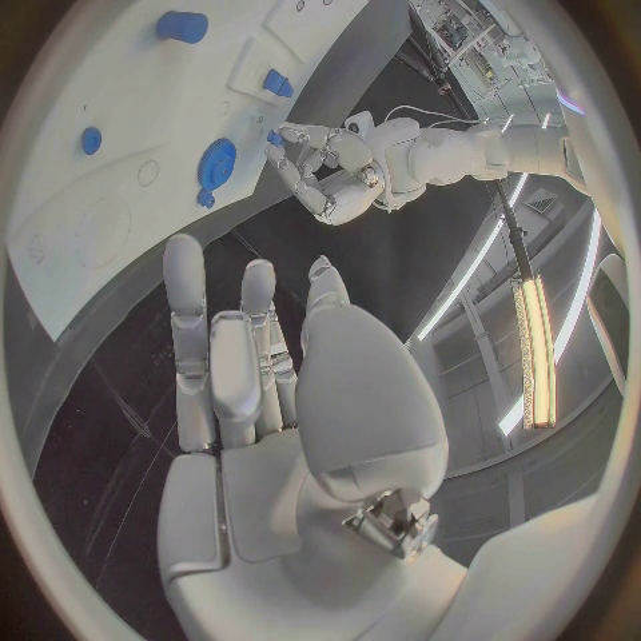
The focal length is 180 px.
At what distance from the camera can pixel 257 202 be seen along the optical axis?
15.98 inches

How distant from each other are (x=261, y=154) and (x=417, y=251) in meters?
0.88

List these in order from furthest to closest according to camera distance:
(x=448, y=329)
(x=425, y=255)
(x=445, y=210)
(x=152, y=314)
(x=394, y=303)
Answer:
(x=448, y=329)
(x=394, y=303)
(x=425, y=255)
(x=445, y=210)
(x=152, y=314)

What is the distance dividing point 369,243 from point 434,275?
1.457 feet

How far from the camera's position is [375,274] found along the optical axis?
0.95m

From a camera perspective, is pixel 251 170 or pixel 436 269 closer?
pixel 251 170

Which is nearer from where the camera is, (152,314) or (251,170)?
(251,170)

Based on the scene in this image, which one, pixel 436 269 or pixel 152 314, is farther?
pixel 436 269

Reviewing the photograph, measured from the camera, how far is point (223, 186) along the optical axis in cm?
23.9

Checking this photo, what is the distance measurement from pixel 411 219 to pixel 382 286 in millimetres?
342

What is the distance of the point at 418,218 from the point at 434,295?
0.43 m

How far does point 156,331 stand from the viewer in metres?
0.56

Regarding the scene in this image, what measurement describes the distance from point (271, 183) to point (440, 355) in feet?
10.69

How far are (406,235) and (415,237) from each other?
0.180ft

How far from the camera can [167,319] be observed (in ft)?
1.98

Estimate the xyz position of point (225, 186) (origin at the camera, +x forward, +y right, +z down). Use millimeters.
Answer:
(243, -145, -175)

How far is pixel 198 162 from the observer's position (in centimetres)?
15.9

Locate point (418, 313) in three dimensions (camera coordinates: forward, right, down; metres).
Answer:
(1.056, 0.681, -0.034)

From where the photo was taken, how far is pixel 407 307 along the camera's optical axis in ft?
3.41

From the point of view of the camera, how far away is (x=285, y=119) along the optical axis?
0.24m

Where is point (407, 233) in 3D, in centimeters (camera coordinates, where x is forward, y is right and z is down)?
(80.6, 48.0, -35.5)

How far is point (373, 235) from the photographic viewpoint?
83.9cm

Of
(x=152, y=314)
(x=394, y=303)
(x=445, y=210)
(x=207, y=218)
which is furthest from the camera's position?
(x=394, y=303)
